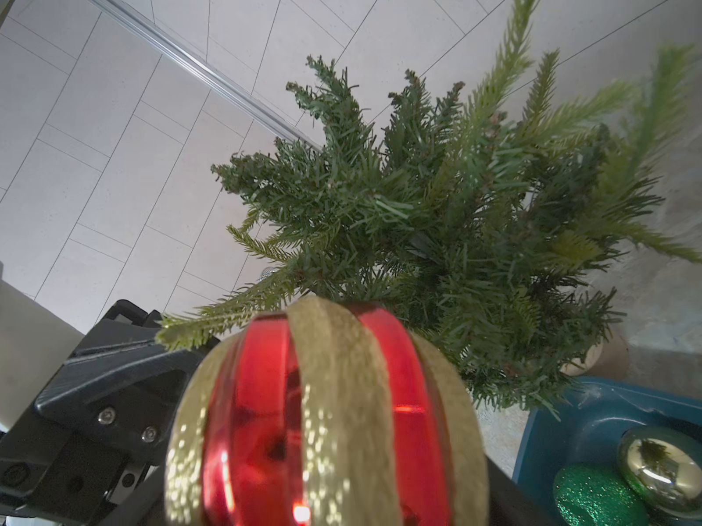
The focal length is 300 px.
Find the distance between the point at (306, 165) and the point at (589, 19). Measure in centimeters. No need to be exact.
Around 44 cm.

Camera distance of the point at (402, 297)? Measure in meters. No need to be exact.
Around 0.20 m.

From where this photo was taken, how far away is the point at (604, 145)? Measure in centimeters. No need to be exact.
Around 15 cm.

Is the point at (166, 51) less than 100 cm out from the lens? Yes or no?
Yes.

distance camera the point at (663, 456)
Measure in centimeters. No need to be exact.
Around 23 cm.

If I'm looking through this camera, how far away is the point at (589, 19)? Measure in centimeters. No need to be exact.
Around 40 cm.

